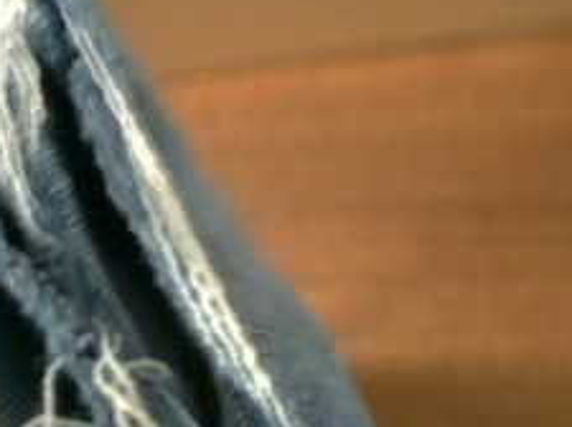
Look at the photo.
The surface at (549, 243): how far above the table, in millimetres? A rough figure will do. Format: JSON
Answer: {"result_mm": 0}
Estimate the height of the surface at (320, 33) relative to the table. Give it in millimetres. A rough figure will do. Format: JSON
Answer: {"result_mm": 25}
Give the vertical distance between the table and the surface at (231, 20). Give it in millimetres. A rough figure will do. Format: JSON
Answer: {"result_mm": 45}
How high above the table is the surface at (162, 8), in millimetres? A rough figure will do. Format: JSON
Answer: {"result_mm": 64}
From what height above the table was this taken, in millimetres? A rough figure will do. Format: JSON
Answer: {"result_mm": 388}
